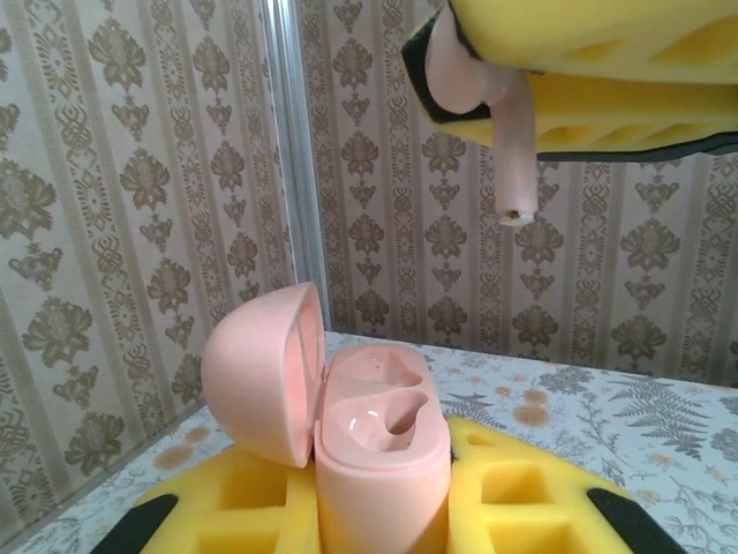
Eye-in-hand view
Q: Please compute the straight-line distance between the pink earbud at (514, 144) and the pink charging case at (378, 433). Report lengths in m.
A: 0.048m
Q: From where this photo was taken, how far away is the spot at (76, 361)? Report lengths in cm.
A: 47.4cm
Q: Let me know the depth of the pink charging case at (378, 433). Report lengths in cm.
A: 7.1cm
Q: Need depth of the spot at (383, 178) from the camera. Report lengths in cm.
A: 72.8cm
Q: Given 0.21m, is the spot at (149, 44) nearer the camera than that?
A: No
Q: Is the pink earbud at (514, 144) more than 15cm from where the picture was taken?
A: No
